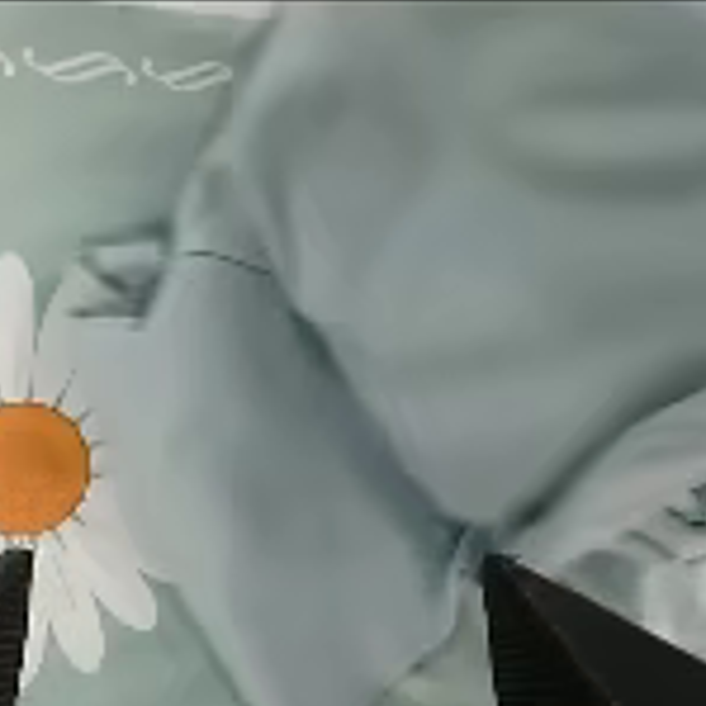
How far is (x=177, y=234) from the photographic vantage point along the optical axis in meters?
0.334

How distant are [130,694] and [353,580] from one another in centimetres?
7.9

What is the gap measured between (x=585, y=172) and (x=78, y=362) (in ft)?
0.618

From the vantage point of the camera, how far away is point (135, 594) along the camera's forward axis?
0.324 m

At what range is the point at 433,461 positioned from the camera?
14.70 inches

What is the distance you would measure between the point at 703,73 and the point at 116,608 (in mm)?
279

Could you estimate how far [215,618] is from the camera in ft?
1.104

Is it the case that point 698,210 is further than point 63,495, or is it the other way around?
point 698,210

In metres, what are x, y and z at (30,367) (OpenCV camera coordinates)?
(-0.089, 0.004, 0.311)

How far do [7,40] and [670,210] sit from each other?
0.766 ft

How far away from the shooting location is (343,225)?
361 millimetres

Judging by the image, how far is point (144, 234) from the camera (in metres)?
0.329

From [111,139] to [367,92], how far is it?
0.087 metres

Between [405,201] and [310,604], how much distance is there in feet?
0.434

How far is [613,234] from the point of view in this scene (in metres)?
0.405

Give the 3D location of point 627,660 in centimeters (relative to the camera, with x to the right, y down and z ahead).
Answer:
(2.2, 2.5, 9.3)

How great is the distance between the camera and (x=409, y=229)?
1.222ft

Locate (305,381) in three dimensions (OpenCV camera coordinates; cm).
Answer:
(-1.5, 0.9, 35.2)

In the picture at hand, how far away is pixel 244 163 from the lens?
0.346 m
